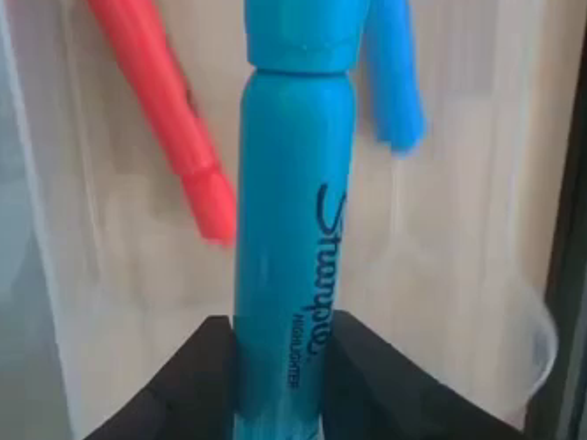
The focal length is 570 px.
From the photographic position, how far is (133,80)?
0.177m

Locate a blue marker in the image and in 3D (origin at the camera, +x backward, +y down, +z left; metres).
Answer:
(288, 152), at (-0.083, -0.010, 0.001)

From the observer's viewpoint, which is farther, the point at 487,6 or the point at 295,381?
the point at 487,6

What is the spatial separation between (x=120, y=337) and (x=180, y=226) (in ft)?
0.166

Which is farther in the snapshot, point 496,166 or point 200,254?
point 496,166

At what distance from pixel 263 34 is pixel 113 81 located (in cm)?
12.1

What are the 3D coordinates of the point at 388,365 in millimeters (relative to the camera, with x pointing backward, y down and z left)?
(-84, 21, -13)

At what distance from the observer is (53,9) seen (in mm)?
173

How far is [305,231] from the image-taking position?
0.286 feet

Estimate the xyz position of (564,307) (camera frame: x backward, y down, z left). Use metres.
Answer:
(-0.286, 0.042, -0.127)

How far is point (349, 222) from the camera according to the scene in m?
0.242

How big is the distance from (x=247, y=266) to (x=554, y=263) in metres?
0.231

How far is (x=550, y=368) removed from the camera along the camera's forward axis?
0.978 feet

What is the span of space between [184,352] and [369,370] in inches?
1.06

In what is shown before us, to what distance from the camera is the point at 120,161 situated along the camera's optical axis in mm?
195

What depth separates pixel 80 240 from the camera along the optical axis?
0.198 meters

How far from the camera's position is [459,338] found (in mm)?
281

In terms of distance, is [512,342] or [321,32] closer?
[321,32]
